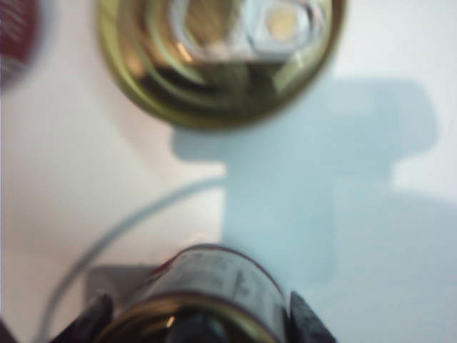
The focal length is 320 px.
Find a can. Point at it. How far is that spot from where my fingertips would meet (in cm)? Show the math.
Where the fingertips would meet: pixel (202, 296), depth ≈ 9.6 cm
Can: pixel (202, 63), depth ≈ 7.2 cm
Ahead = object depth - fingertip depth = 7.2 - 9.6 = -2.4 cm
Right of the fingertips ≈ 0.2 cm
Down from the fingertips ≈ -6.1 cm
Total distance = √(ahead² + right² + down²) = √((-2.4)² + 0.2² + (-6.1)²) = 6.6 cm
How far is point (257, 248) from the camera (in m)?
0.111
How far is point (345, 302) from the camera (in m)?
0.110
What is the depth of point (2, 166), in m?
0.117
